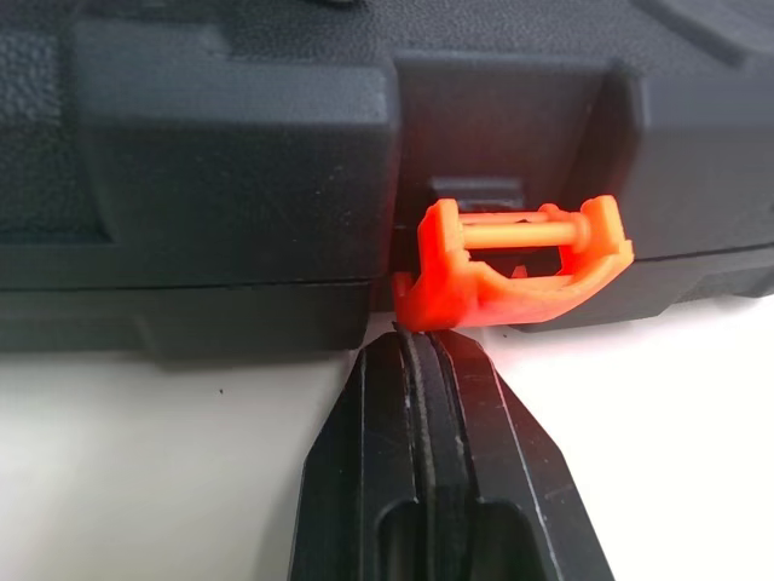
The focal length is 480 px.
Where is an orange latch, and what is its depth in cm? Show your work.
Pixel: (457, 291)
Opposite edges: (422, 265), (633, 250)
Size in the image = √((633 − 422)² + (265 − 250)²) = 212 px
Real size ≈ 2.9 cm
Depth = focal length × real size ÷ size in the image = 480 × 2.9 ÷ 212 = 6.6 cm
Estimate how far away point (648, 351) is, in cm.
11.3
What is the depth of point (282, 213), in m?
0.062
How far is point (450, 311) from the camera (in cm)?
6.8
